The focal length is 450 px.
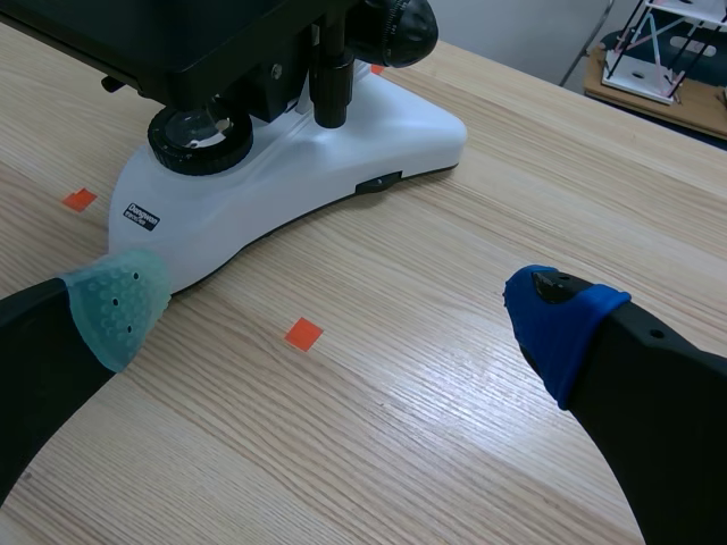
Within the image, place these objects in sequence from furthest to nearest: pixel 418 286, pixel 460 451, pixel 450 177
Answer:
pixel 450 177, pixel 418 286, pixel 460 451

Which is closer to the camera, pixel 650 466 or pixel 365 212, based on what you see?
pixel 650 466

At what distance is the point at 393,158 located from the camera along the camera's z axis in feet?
1.15

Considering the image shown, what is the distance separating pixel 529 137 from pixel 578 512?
327mm

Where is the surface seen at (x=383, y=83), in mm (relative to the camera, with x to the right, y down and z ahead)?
(11, -158, 374)

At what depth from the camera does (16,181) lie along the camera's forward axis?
1.154 ft

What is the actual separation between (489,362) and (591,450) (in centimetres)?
8.2

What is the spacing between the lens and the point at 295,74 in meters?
0.28

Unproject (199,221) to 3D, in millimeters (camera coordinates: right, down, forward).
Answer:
(-106, -30, 274)

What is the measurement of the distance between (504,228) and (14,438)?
346 millimetres

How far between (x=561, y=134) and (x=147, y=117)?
0.40 metres

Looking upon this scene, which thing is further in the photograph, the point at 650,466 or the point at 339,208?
the point at 339,208

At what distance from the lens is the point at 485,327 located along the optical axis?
1.049 ft

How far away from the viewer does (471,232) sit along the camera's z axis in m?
0.36

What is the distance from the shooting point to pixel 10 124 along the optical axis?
0.38m

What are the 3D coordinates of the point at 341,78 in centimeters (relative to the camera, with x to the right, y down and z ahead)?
(-1.8, -11.7, 27.1)

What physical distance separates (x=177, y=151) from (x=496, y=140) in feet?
0.96

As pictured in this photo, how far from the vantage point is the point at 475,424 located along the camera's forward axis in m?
0.28

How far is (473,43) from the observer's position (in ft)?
4.36

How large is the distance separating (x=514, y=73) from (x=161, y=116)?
15.07 inches

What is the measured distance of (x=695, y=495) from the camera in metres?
0.07

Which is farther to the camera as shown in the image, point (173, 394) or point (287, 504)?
point (173, 394)

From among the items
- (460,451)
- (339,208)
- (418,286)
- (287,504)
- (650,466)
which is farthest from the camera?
(339,208)
